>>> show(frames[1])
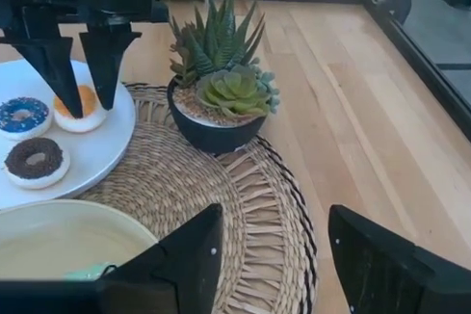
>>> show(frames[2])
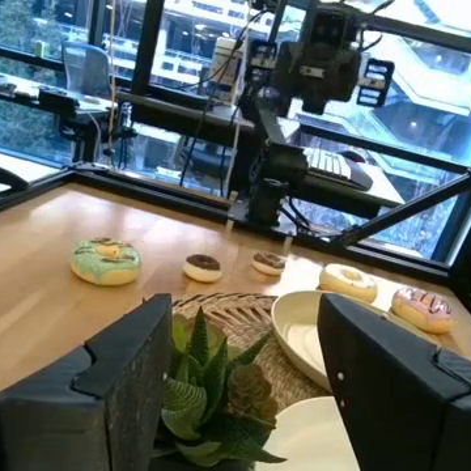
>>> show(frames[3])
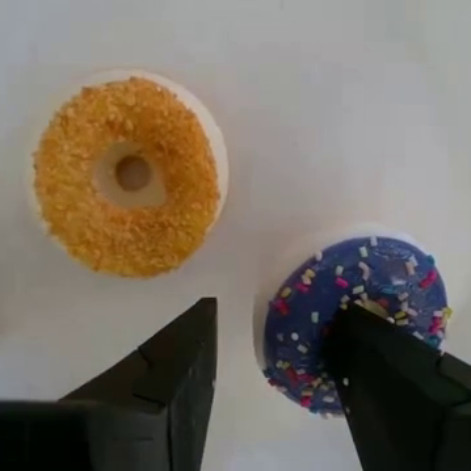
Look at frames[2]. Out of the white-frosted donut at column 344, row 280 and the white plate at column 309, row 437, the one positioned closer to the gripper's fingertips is the white plate.
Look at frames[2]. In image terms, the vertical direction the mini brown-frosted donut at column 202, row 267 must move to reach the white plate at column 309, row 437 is down.
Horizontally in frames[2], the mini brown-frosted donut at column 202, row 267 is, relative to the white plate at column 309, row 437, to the left.
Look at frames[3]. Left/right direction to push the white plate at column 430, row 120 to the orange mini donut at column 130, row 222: left.
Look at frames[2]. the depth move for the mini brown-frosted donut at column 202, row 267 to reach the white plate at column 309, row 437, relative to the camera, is closer
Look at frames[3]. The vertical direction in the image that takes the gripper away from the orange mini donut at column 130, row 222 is down.
